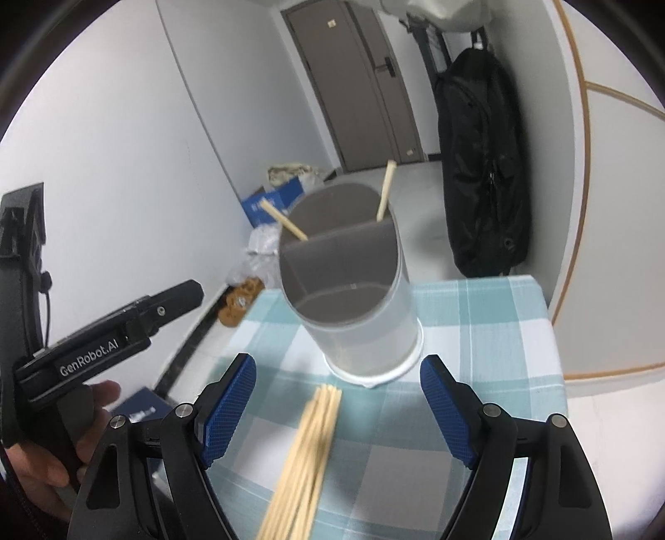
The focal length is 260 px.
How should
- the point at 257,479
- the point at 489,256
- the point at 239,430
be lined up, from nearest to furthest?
the point at 257,479
the point at 239,430
the point at 489,256

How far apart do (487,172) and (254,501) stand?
1.698ft

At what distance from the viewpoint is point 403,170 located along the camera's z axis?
2086mm

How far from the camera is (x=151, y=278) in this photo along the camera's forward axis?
88.4 centimetres

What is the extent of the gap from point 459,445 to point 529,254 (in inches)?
18.70

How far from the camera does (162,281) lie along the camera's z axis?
936mm

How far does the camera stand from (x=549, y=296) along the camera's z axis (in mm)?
286

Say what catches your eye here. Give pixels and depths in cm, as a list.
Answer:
- divided holder (353, 291): 20.7 cm

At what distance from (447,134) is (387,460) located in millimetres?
499

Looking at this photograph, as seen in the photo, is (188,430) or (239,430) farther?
(239,430)

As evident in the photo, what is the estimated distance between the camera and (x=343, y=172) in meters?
2.48

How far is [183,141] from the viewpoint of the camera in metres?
0.95

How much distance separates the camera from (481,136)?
283 millimetres

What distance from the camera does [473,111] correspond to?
26.6 cm

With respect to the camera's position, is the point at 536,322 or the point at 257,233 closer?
the point at 536,322

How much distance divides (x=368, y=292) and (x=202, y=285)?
3.831 feet

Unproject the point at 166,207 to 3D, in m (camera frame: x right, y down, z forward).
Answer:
(-0.789, -0.371, 0.929)

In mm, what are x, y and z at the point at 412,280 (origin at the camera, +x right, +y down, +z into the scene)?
(286, -34, 983)
